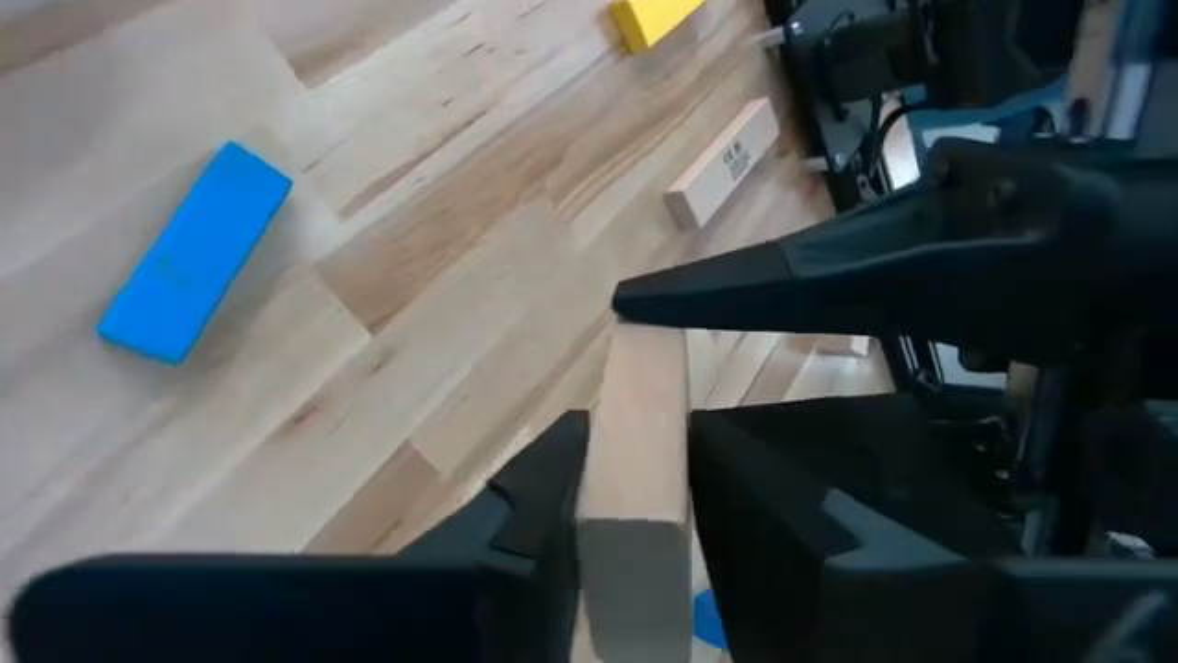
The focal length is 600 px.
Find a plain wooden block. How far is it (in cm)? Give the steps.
Pixel: (702, 190)
Edge pixels: (708, 146), (742, 178)
Size in the image = sqrt((742 - 708)^2 + (178 - 146)^2) = 47 px
True size ≈ 3.2 cm
Depth = focal length * true size / size in the image = 600 * 3.2 / 47 = 40.9 cm
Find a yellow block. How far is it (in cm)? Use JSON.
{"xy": [639, 30], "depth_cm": 33.6}
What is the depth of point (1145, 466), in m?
0.10
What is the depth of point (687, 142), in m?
0.39
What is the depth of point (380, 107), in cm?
25.3
